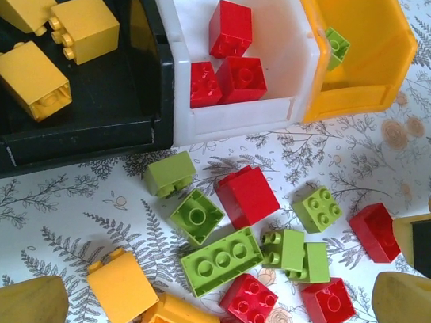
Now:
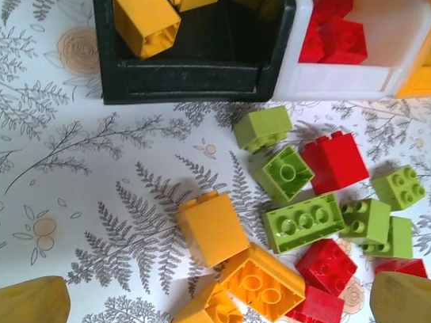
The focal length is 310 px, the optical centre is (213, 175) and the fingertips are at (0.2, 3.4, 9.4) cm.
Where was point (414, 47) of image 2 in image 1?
[308, 77]
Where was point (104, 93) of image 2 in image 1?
out of view
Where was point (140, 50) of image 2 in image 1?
[32, 114]
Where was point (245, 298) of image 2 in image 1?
out of view
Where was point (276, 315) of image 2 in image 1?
out of view
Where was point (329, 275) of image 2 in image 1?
[248, 312]
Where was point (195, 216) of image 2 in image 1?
[98, 280]
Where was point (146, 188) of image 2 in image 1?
[55, 251]
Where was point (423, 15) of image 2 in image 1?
[309, 49]
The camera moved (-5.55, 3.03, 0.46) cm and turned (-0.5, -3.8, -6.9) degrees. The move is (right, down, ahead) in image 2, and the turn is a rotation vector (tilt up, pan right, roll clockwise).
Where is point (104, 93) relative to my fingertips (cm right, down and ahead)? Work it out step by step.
Same point in image 1: out of view, so can't triangulate
Depth ~ 19.0 cm
Right of the camera = (x - centre x) * depth / focal length = (104 - 213) * 19.0 / 310 = -6.7 cm
Down from the camera = (y - centre y) * depth / focal length = (93 - 175) * 19.0 / 310 = -5.0 cm
From the fingertips = (right, down, depth) - fingertips = (-6.7, -5.0, 19.0) - (0.2, 3.4, 9.4) = (-6.9, -8.4, 9.6) cm
Would the fingertips close on that exact spot? no
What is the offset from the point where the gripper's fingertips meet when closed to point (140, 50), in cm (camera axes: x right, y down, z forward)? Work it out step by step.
Same point in image 1: (32, 114)
Lens distortion: small
With the camera's turn undone = (32, 114) rotated by (0.5, 3.8, 6.9) degrees = (67, 94)
Disparity in x = 67 - 140 = -73 px
Pixels from centre = 67 - 213 = -146 px
Depth = (focal length * move right - pixels from centre * move ahead) / disparity = (310 * (-5.55) - (-146) * 0.46) / (-73) = (-1720.5 - (-67.16)) / (-73) = -1653.34 / (-73) = 22.6 cm
Right of the camera = (x - centre x) * depth / focal length = (140 - 213) * 22.6 / 310 = -5.3 cm
Down from the camera = (y - centre y) * depth / focal length = (50 - 175) * 22.6 / 310 = -9.1 cm
From the fingertips = (right, down, depth) - fingertips = (-5.3, -9.1, 22.6) - (0.2, 3.4, 9.4) = (-5.5, -12.5, 13.2) cm
Would the fingertips close on that exact spot? no
